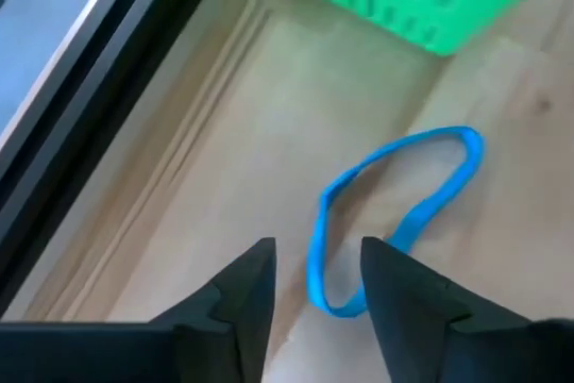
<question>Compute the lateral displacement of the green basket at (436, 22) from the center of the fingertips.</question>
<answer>3.2 centimetres to the right.</answer>
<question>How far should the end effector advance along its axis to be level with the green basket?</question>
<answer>1.3 centimetres.</answer>
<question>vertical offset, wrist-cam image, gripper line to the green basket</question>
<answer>6.8 centimetres up.</answer>
